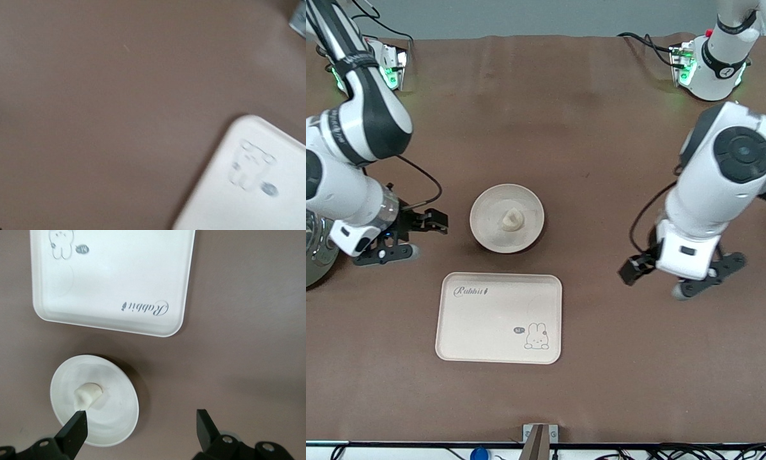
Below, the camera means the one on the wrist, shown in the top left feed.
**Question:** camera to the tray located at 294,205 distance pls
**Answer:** 50.1 centimetres

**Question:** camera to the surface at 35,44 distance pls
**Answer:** 40.8 centimetres

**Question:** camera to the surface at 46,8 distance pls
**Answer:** 41.0 centimetres

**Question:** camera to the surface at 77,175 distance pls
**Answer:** 42.7 centimetres

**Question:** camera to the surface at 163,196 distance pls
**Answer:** 45.6 centimetres

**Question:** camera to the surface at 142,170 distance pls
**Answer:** 44.8 centimetres

